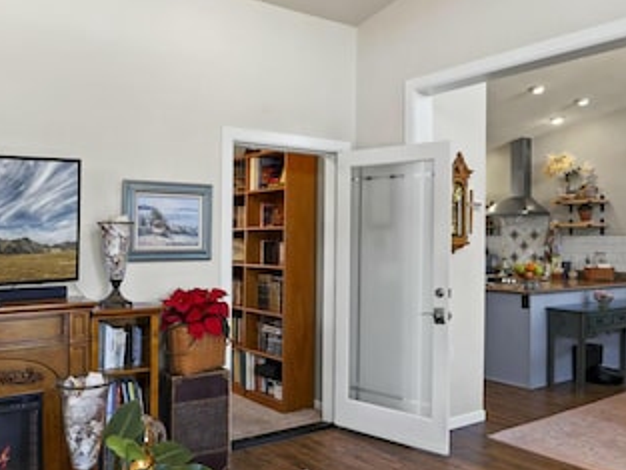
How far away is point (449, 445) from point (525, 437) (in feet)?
2.16

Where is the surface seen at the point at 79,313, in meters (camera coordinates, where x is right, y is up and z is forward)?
(-1.22, -0.41, 3.05)

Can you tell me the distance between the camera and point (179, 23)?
3.84m

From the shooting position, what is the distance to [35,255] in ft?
10.2

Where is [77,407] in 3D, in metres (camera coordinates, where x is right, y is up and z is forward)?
(-0.84, -0.61, 2.07)

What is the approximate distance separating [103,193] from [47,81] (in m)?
0.69

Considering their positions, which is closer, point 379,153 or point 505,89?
point 379,153

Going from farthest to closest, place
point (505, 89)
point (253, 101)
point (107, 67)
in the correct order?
point (505, 89), point (253, 101), point (107, 67)

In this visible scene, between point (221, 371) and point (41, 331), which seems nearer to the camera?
point (41, 331)

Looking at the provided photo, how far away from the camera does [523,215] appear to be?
7.87 meters

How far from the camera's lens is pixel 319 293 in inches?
193

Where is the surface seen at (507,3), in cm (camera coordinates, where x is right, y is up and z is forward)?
(115, 138, 365)

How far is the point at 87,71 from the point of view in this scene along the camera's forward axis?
11.4 feet

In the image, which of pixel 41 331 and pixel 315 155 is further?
pixel 315 155

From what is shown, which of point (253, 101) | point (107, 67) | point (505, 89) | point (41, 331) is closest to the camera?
point (41, 331)

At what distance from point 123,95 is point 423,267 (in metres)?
2.24

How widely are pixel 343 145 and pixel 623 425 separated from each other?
301 centimetres

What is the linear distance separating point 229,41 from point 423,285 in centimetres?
212

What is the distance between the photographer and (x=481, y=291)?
4.79m

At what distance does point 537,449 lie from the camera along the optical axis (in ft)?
13.1

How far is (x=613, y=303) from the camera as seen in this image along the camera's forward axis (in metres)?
6.44

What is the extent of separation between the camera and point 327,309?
15.2ft

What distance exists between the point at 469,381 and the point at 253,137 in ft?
8.11
